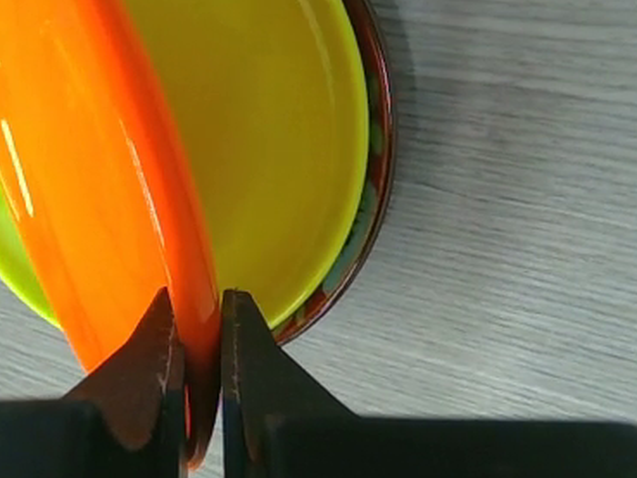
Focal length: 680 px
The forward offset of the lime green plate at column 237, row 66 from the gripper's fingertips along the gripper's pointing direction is 6 cm.
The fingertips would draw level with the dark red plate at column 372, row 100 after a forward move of 5 cm.
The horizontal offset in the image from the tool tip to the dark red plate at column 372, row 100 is 4 cm to the right.
